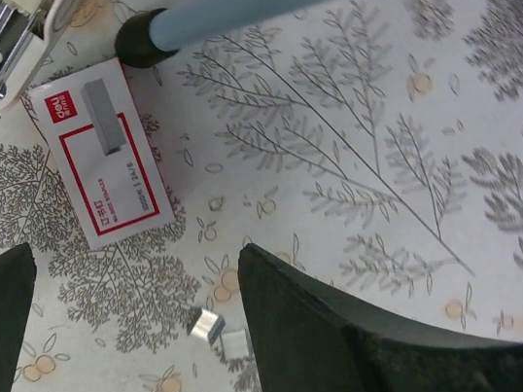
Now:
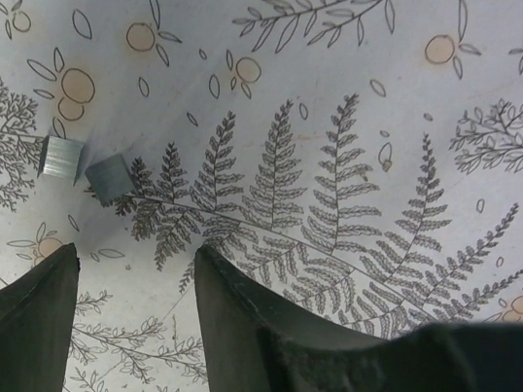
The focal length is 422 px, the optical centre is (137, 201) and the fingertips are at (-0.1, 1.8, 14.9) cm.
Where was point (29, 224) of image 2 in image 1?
[162, 364]
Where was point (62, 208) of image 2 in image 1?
[191, 359]
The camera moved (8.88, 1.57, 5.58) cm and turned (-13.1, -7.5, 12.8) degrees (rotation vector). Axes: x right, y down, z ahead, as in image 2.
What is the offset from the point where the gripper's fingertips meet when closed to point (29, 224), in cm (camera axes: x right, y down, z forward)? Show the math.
In image 1: (162, 364)
Lens distortion: small
With the camera's turn undone = (162, 364) rotated by (13.1, 7.5, -12.8) degrees = (239, 248)
Disparity in x = 239 - 29 = 210 px
Pixels from centre = 239 - 137 = 102 px
Depth = (focal length · move right - pixels from centre · move ahead) / disparity = (422 · 8.88 - 102 · 5.58) / 210 = (3747.36 - 569.16) / 210 = 3178.2 / 210 = 15.1 cm
Right of the camera = (x - centre x) · depth / focal length = (29 - 137) · 15.1 / 422 = -3.9 cm
Down from the camera = (y - centre y) · depth / focal length = (224 - 201) · 15.1 / 422 = 0.8 cm
Offset = (right, down, depth) - fingertips = (-3.9, 0.8, 15.1) - (-0.1, 1.8, 14.9) = (-3.8, -1.0, 0.2) cm
Between the fingers? maybe
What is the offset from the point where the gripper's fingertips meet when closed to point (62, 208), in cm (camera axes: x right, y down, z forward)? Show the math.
In image 1: (191, 359)
Lens distortion: small
With the camera's turn undone = (191, 359) rotated by (13.1, 7.5, -12.8) degrees = (266, 238)
Disparity in x = 266 - 62 = 204 px
Pixels from centre = 266 - 137 = 129 px
Depth = (focal length · move right - pixels from centre · move ahead) / disparity = (422 · 8.88 - 129 · 5.58) / 204 = (3747.36 - 719.82) / 204 = 3027.54 / 204 = 14.8 cm
Right of the camera = (x - centre x) · depth / focal length = (62 - 137) · 14.8 / 422 = -2.6 cm
Down from the camera = (y - centre y) · depth / focal length = (208 - 201) · 14.8 / 422 = 0.2 cm
Offset = (right, down, depth) - fingertips = (-2.6, 0.2, 14.8) - (-0.1, 1.8, 14.9) = (-2.5, -1.6, -0.1) cm
Between the fingers? maybe
